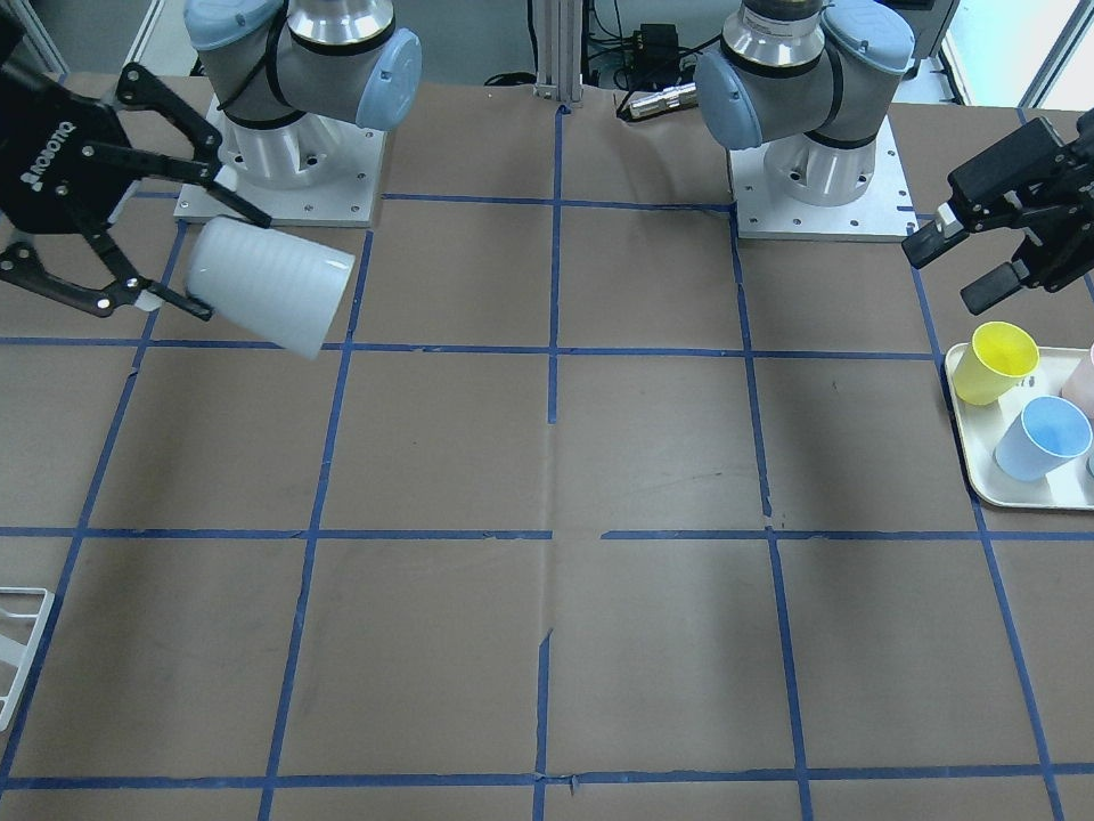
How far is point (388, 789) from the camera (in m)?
0.721
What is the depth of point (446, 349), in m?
0.961
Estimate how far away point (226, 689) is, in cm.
75.8
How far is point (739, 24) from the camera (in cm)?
88.1
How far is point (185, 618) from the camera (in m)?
0.792
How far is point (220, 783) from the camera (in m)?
0.717
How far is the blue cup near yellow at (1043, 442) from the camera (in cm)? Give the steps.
Physical span: about 9.9 cm
Opposite edges: (1013, 477), (1073, 406)
Apparent span = sqrt((1073 - 1013)^2 + (477 - 406)^2) = 93 px
Focal length: about 790 px
Depth = focal length * physical span / apparent span = 790 * 9.9 / 93 = 84.1 cm
